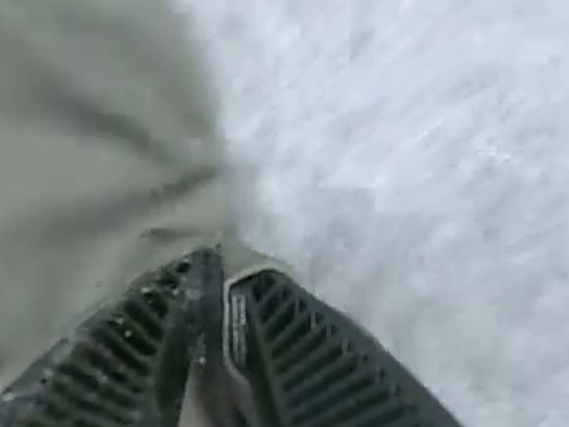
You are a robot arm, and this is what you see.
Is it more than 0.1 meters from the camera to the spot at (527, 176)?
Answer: Yes.
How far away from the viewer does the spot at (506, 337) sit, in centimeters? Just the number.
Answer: 26.0
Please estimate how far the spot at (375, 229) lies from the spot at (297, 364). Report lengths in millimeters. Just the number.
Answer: 140
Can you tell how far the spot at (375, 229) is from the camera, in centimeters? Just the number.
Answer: 24.4
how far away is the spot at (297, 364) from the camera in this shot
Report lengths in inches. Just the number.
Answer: 4.3
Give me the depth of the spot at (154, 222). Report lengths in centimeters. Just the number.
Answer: 20.7
